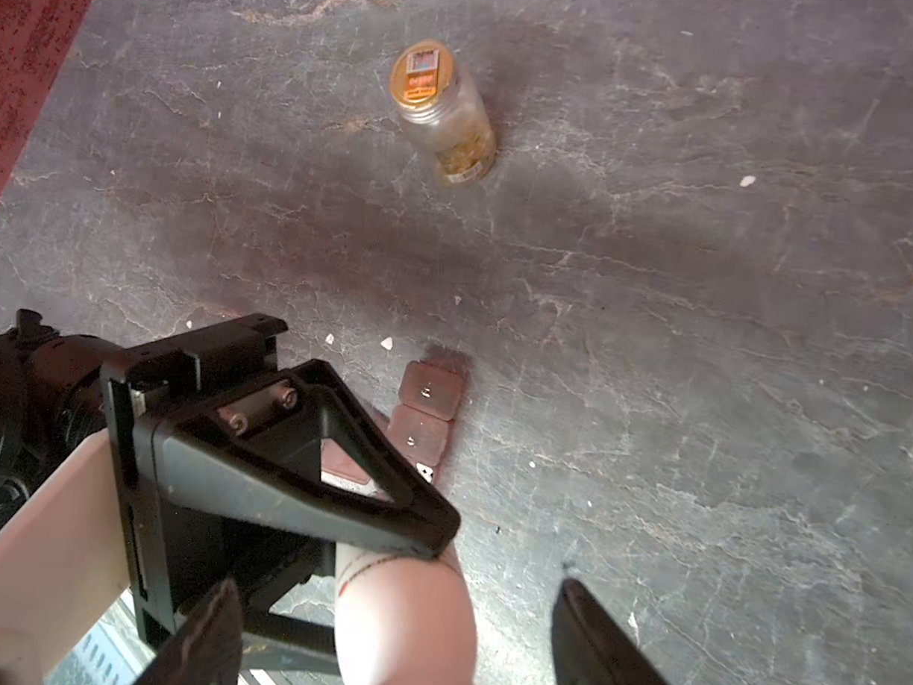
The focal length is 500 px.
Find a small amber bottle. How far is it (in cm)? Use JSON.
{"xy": [433, 93], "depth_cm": 27.4}
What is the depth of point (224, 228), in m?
0.444
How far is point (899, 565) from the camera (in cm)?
24.7
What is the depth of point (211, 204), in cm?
45.4
